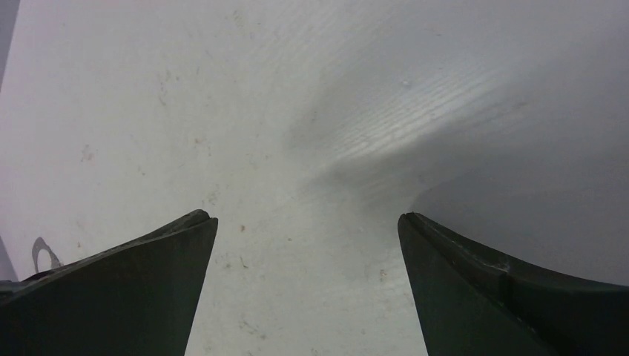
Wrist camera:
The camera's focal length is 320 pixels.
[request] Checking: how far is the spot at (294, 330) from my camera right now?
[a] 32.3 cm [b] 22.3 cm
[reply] b
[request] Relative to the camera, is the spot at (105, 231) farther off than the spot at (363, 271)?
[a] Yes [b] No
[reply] a
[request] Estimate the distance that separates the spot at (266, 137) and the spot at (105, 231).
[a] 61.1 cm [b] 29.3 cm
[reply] b
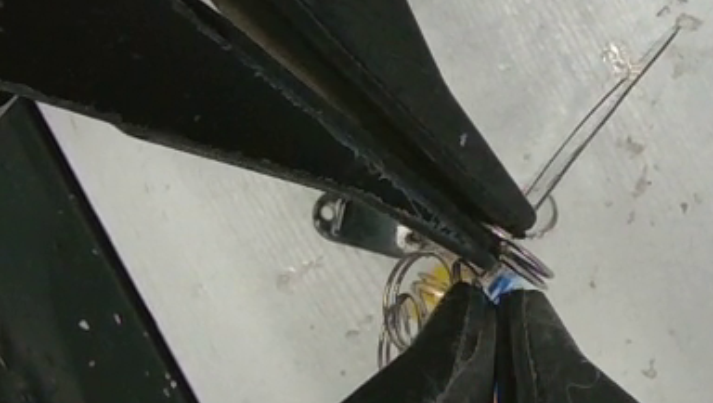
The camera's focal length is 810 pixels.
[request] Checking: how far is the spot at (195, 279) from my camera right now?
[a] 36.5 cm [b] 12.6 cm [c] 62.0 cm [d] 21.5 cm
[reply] a
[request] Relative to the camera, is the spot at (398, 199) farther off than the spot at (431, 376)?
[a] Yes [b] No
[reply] a
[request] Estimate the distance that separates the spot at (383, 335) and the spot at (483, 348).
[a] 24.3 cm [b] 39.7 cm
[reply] a
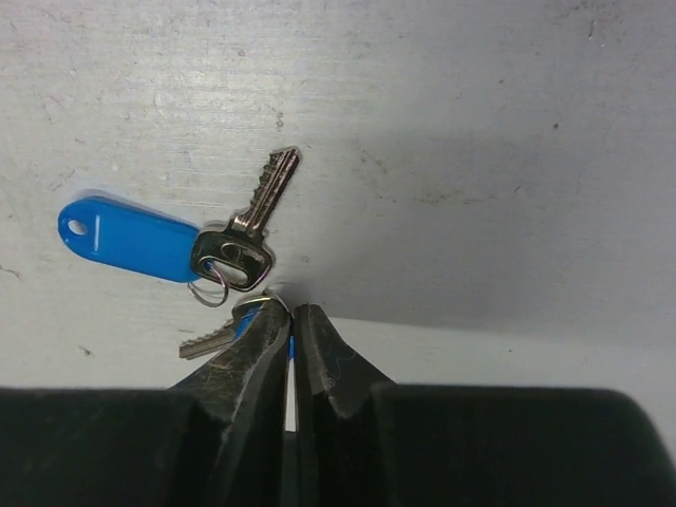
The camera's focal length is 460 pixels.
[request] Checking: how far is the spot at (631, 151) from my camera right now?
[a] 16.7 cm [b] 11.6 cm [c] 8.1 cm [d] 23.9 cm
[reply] b
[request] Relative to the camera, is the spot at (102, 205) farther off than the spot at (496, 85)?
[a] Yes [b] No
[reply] a
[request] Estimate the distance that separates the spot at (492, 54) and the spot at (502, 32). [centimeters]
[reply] 0.5 cm
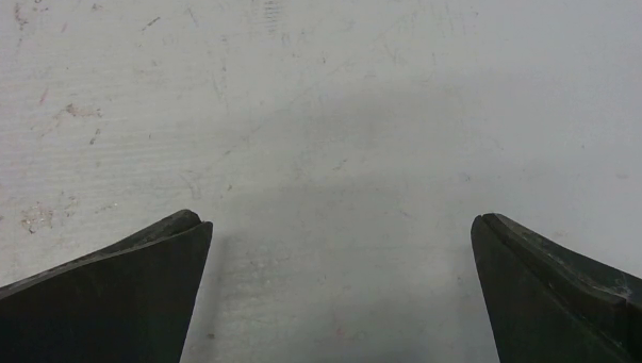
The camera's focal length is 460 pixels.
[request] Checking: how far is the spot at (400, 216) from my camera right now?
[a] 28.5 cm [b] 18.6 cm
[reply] b
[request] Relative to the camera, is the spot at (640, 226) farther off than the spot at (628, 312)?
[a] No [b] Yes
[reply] b
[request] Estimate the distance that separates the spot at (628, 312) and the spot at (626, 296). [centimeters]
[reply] 0.9 cm
